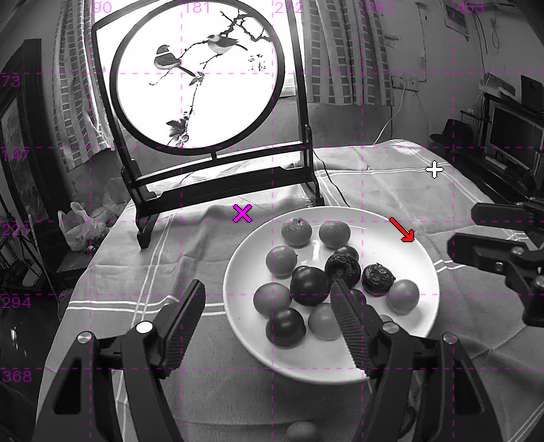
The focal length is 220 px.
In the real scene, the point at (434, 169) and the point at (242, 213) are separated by 20.0 inches, point to point.
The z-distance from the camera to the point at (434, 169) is 18.2 inches.
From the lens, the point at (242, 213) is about 16.3 inches away.
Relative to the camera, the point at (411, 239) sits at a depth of 10.1 inches.
